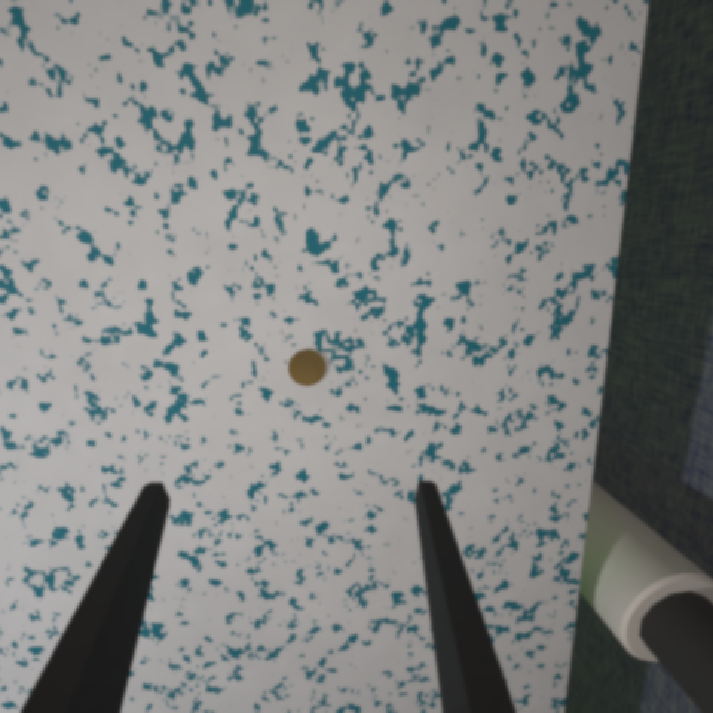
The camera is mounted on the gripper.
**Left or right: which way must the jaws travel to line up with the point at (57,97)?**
left

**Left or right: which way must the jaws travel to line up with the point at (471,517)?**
right

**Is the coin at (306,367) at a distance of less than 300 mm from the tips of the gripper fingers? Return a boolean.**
true

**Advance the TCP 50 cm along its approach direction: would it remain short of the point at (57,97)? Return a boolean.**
false

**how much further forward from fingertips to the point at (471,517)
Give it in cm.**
11.0 cm

